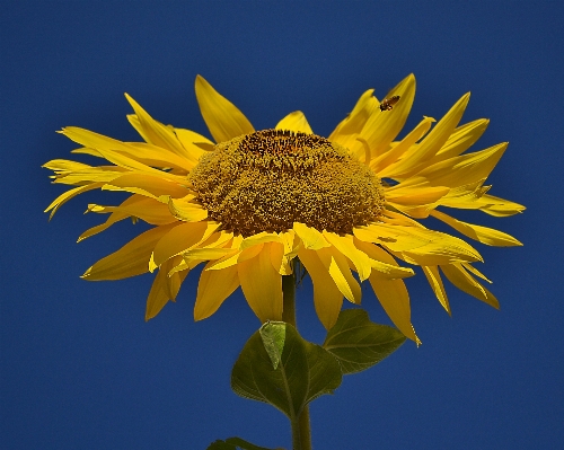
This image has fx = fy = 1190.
How much distance separates the camera from the point at (248, 378)?

Roughly 61.5 cm

Please tell me the depth of the yellow petal at (128, 257) as seen from the camera.

Roughly 62.1 cm

Q: distance between the flower disc at (285, 184) and the sunflower at (294, 203)?

Roughly 1.4 cm

I'd like the distance from the camera to the sunflower at (294, 203).

Roughly 62.8 cm

Between the green leaf at (289, 372) and the point at (222, 115), which is at greater depth?

The point at (222, 115)

